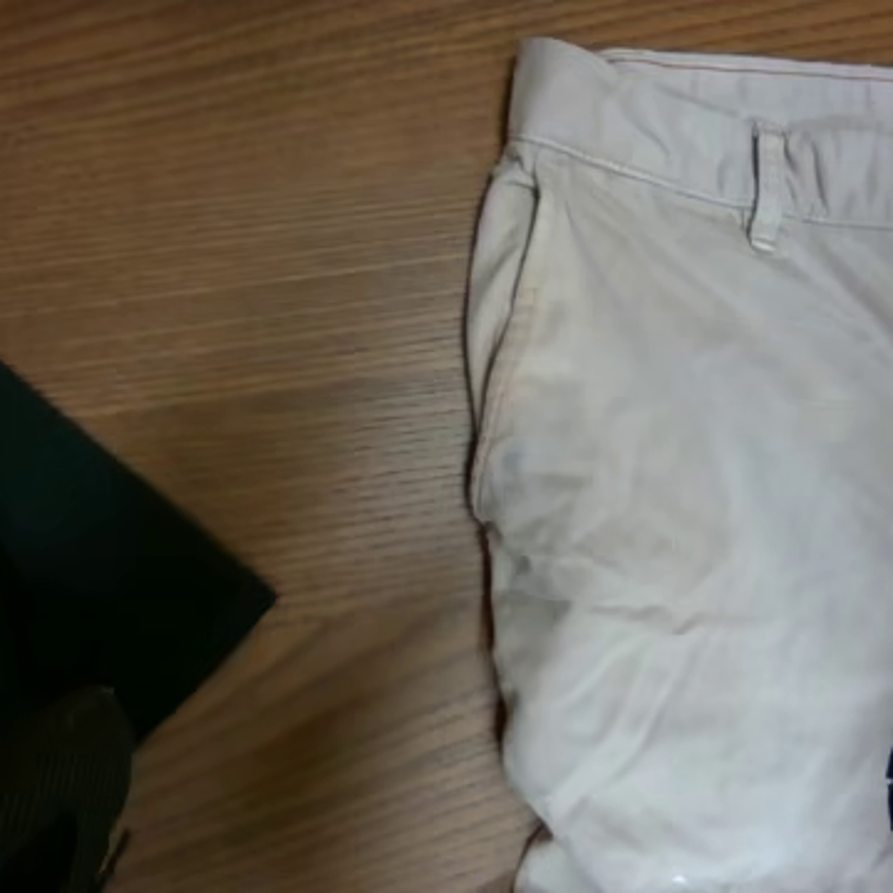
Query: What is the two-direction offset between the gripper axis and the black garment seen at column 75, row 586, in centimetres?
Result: left 16.4 centimetres / down 10.4 centimetres
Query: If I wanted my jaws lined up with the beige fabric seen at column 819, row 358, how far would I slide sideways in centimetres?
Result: right 13.3 centimetres
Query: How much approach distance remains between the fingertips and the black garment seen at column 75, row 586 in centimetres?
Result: approx. 17.3 centimetres
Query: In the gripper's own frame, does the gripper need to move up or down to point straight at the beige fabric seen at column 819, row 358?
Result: down
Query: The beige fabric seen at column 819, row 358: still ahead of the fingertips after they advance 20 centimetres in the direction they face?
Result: yes
